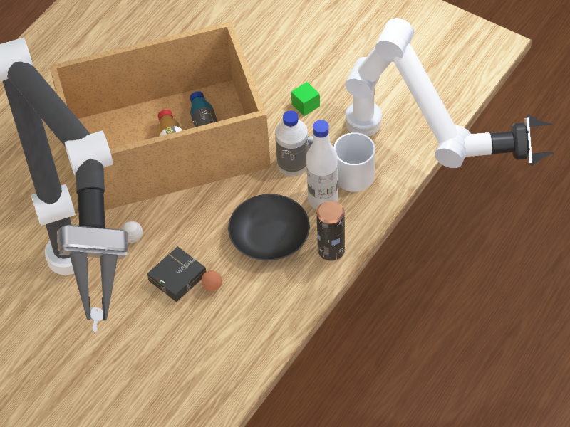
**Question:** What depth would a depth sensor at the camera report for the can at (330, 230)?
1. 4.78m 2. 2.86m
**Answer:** 2

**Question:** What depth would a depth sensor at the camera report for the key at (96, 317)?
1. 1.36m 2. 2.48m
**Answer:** 2

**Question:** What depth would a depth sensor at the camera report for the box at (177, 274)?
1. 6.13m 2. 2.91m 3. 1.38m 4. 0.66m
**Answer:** 2

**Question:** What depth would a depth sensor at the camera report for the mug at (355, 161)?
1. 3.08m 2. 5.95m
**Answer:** 1

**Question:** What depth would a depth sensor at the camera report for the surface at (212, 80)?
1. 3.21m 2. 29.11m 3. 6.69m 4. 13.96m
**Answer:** 1

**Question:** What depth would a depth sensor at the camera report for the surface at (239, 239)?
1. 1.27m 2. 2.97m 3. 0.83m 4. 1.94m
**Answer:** 2

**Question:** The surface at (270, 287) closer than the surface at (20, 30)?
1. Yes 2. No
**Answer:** 1

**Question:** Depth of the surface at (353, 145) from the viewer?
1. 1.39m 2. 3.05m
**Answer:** 2

